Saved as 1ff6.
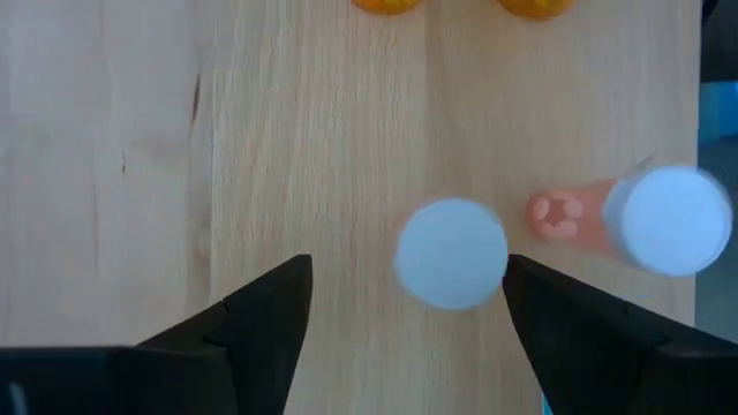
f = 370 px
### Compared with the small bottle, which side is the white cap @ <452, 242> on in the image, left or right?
left

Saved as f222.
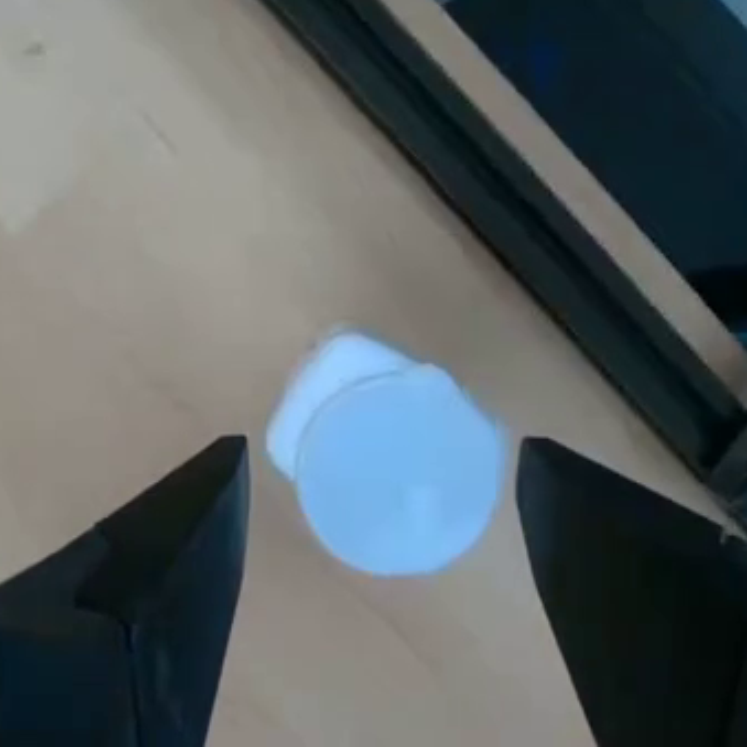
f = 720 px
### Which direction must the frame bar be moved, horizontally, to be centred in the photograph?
left

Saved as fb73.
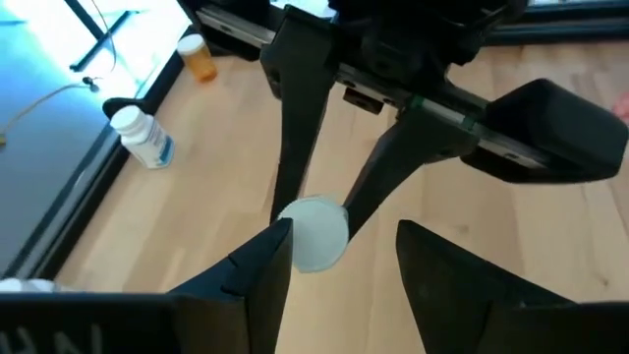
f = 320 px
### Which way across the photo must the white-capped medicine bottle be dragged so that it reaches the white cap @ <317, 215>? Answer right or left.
right

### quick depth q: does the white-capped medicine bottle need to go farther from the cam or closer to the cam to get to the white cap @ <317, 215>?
closer

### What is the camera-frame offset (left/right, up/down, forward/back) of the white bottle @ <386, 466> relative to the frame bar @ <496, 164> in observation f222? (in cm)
left by 3, down by 7, back by 6

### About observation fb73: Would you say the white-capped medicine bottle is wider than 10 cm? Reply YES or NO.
NO

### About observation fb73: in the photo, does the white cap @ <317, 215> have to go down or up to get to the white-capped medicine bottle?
up

